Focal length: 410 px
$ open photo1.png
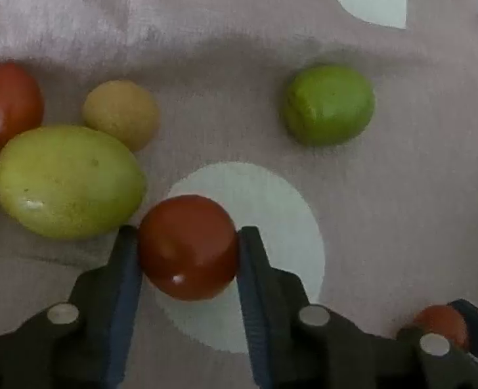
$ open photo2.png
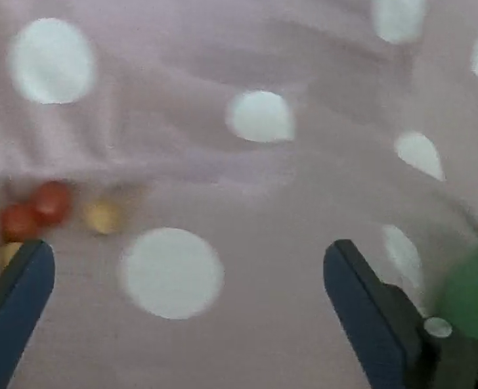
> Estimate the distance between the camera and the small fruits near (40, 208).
253 mm
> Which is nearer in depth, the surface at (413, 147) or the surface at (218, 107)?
The surface at (218, 107)
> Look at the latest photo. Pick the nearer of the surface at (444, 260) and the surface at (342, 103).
The surface at (444, 260)
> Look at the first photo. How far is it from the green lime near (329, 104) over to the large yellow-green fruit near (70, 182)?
100 mm
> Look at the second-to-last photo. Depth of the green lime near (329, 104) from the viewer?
152 mm
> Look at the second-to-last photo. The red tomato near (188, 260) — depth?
110 mm
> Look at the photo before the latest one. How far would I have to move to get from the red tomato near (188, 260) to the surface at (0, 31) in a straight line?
93 mm
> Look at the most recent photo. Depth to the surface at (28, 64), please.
255 mm
